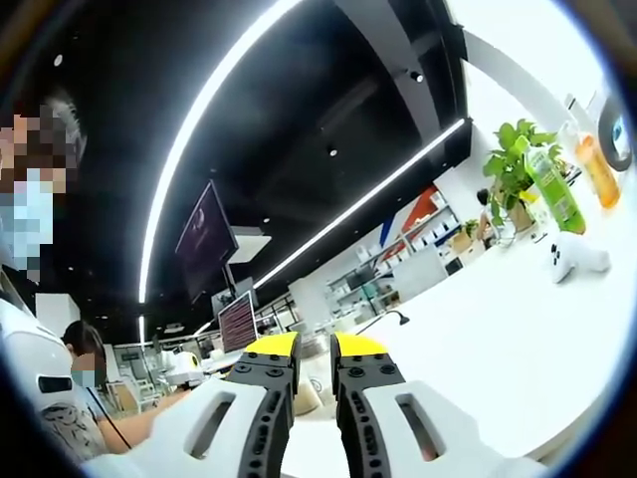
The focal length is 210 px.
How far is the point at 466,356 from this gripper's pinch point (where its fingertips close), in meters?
0.209

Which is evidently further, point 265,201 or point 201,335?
point 201,335

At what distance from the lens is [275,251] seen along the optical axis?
4.603m

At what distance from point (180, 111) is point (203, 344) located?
553.8 cm

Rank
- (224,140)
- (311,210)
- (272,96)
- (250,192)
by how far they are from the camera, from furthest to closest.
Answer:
(311,210), (250,192), (224,140), (272,96)

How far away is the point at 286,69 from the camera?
1.577 meters

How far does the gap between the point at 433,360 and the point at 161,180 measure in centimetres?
224.5

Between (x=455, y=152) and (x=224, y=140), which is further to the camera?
(x=455, y=152)

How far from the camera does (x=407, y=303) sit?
104.9 centimetres

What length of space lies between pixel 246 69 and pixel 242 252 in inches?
117.97

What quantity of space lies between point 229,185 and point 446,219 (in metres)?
4.651

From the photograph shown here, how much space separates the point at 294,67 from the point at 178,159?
1.434 metres

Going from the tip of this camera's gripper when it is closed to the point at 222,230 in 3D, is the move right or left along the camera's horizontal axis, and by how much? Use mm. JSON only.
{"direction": "left", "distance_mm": 386}

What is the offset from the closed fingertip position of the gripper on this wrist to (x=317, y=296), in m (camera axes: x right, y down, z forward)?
(0.001, 1.458, 5.163)

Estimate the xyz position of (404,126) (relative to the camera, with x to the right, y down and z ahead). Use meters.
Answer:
(1.425, -1.795, 2.840)

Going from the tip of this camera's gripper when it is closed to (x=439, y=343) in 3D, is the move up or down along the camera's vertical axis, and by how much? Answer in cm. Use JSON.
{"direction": "down", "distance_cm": 12.7}

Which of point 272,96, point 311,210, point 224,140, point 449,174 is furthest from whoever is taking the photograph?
point 449,174

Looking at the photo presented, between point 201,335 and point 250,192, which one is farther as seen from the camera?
point 201,335

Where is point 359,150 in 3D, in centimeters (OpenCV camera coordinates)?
(67.4, -135.6, 302.9)

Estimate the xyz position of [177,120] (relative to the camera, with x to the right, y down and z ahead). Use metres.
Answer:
(-1.373, -1.156, 1.496)

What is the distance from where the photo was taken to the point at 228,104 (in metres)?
1.669

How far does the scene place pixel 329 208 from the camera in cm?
406.0

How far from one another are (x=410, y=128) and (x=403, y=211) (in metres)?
2.587

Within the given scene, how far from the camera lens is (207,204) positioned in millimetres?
835

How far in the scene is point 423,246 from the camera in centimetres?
463.1

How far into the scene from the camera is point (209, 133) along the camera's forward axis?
1.863m

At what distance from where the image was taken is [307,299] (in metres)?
5.295
